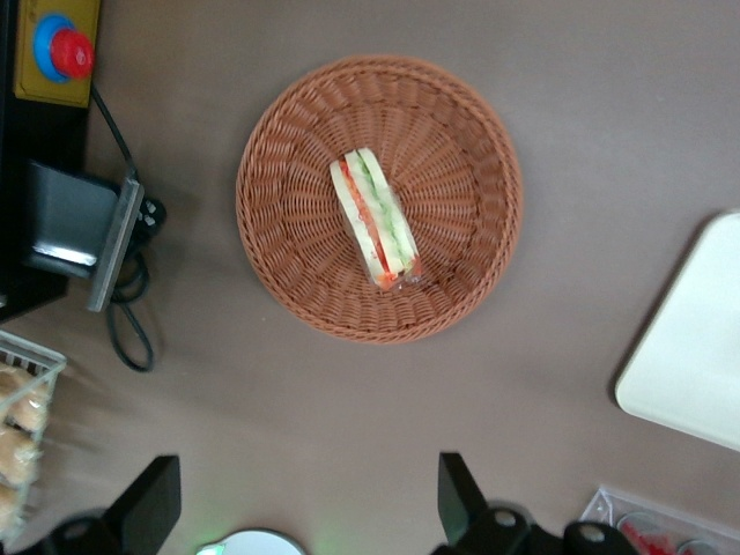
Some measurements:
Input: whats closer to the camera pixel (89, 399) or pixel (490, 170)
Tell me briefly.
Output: Pixel (490, 170) is closer to the camera.
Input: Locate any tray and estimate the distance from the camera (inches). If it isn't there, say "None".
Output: (693, 359), 21.2 inches
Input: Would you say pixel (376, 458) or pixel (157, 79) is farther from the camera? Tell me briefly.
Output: Pixel (376, 458), it's more distant.
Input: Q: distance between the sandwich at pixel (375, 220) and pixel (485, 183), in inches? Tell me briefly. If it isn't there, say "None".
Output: It's about 5.3 inches.
